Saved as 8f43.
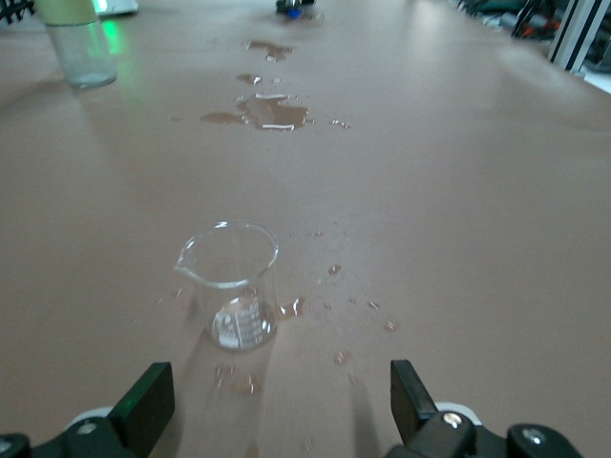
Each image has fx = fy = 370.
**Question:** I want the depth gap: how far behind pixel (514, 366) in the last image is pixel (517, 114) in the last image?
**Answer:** approximately 27.4 cm

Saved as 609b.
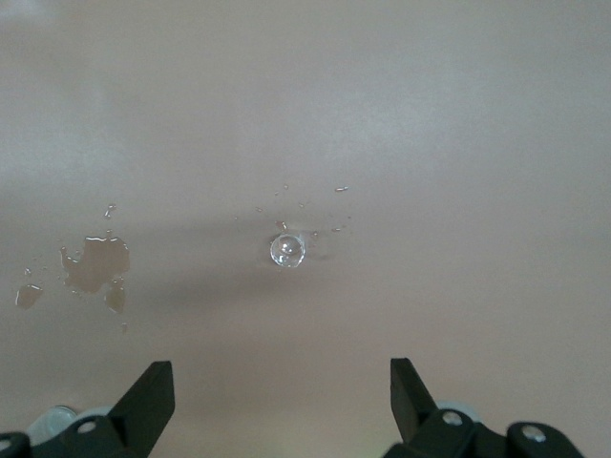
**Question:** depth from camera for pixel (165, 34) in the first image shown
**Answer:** approximately 83.6 cm

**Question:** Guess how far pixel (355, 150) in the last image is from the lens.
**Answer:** approximately 58.6 cm

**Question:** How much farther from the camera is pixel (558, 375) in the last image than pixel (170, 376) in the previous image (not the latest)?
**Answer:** 49.3 cm

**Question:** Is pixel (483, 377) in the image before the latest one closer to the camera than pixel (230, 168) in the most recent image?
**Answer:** yes

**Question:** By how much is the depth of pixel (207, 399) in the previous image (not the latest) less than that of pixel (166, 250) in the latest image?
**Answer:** 43.0 cm

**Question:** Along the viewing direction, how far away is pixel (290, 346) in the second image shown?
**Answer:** approximately 64.4 cm

